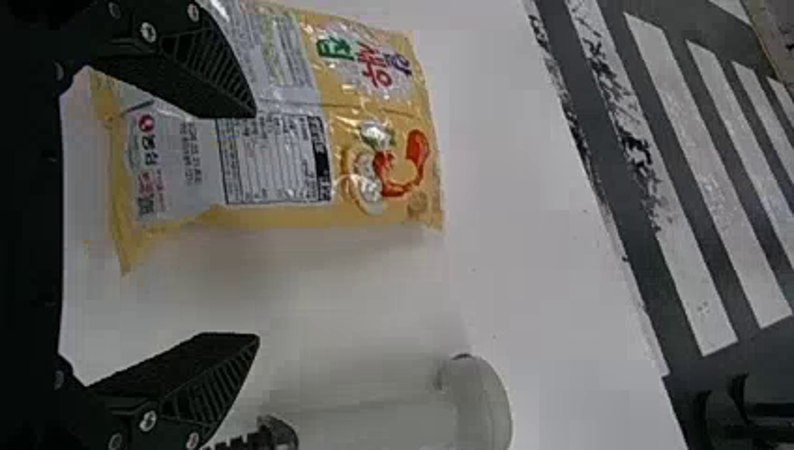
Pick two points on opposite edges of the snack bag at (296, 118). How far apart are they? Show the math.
Real span ≈ 22.0 cm
Endpoints: (111, 144), (427, 100)
Span in the image = √((427 − 111)² + (144 − 100)²) = 319 px
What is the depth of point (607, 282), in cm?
46.1
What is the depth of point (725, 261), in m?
2.346
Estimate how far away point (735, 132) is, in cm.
321.6
